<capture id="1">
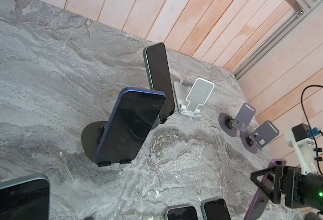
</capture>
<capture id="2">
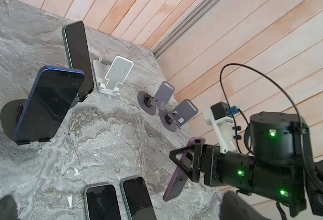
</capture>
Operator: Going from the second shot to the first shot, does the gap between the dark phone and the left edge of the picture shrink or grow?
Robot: Grow.
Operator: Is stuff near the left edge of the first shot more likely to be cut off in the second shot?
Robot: Yes.
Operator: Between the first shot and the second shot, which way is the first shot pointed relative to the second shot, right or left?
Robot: Left.
